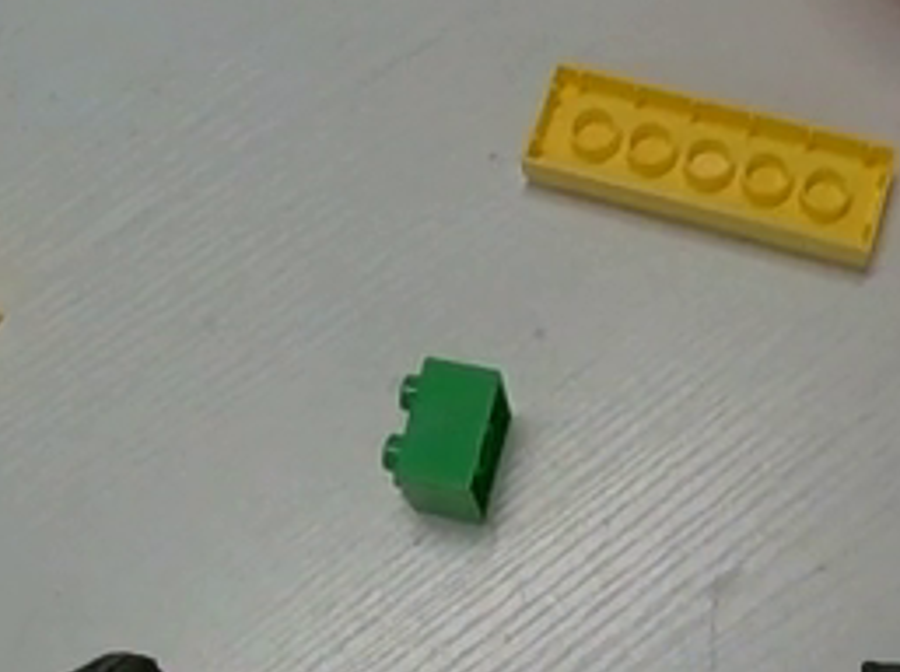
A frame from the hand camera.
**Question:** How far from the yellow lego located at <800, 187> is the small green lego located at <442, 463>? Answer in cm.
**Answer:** Around 12.3 cm, point to point.

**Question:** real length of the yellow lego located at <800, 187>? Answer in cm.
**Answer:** Estimated 9.4 cm.

